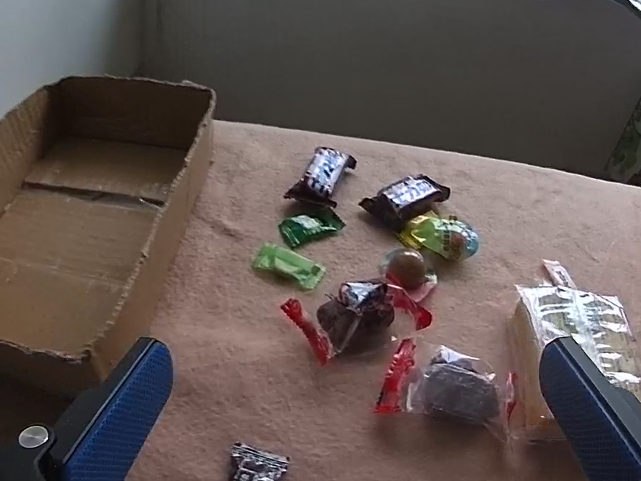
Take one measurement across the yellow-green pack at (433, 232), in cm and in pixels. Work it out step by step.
Actual size ≈ 5.9 cm
Endpoints: (406, 223), (478, 248)
Apparent size = √((478 − 406)² + (248 − 223)²) = 76 px
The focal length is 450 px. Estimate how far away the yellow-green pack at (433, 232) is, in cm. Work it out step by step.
Distance from the camera = focal length × actual size / apparent size = 450 × 5.9 / 76 = 34.9 cm
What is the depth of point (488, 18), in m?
0.772
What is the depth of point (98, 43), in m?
0.564
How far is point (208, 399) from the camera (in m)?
0.213
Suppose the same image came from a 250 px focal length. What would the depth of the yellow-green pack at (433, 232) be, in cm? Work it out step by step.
Distance from the camera = focal length × actual size / apparent size = 250 × 5.9 / 76 = 19.4 cm
